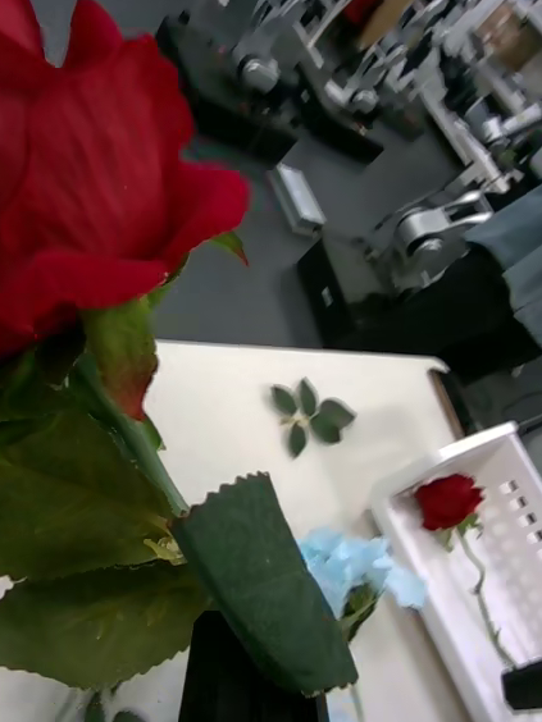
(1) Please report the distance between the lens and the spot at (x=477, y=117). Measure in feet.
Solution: About 6.0 feet.
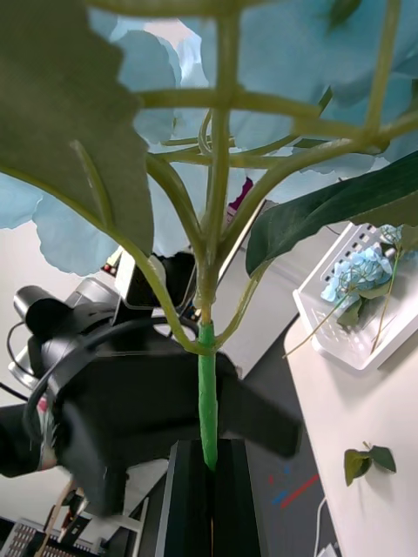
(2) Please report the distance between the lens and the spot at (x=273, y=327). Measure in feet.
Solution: About 8.9 feet.
